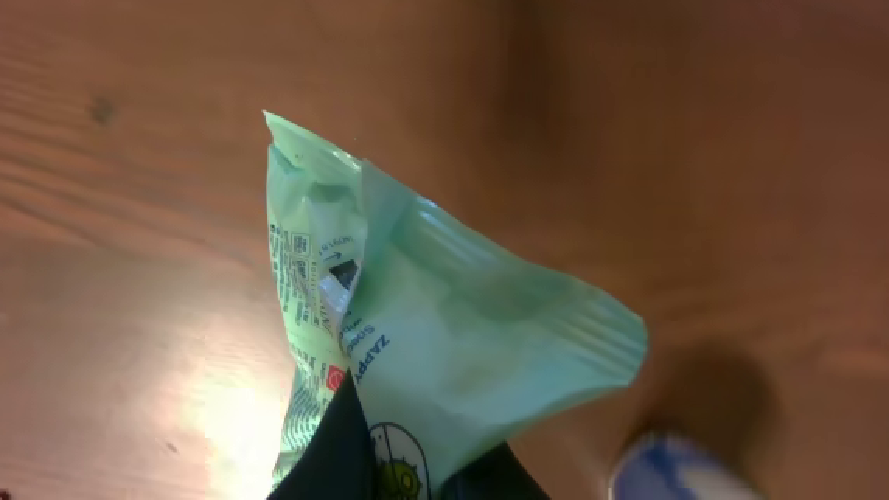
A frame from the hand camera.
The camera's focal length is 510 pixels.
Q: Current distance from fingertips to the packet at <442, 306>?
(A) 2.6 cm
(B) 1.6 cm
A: (A)
